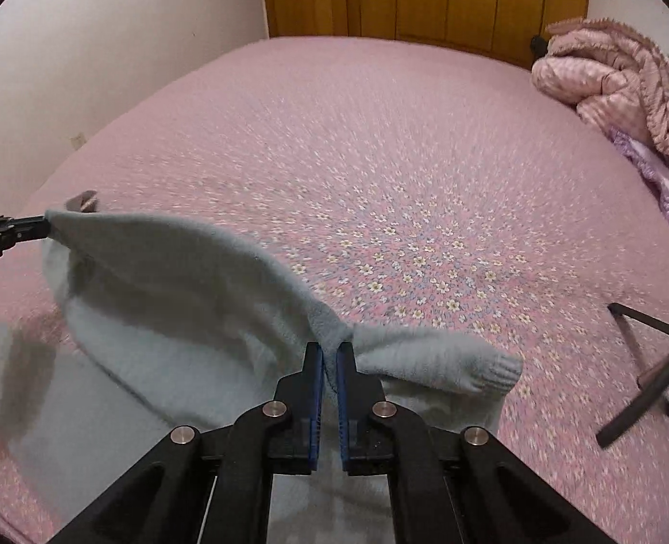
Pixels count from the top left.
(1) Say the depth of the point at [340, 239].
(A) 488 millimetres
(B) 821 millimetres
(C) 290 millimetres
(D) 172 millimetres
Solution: (C)
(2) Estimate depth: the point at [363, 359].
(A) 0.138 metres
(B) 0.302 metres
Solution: (A)
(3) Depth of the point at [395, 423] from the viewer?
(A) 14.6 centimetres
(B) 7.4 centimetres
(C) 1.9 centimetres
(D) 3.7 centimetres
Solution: (B)
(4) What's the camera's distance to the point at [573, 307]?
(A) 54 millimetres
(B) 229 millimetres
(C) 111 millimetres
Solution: (B)
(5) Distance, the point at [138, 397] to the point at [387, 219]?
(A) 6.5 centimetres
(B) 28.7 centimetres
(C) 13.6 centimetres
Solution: (B)
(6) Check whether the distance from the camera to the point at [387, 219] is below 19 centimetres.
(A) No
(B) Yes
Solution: (A)
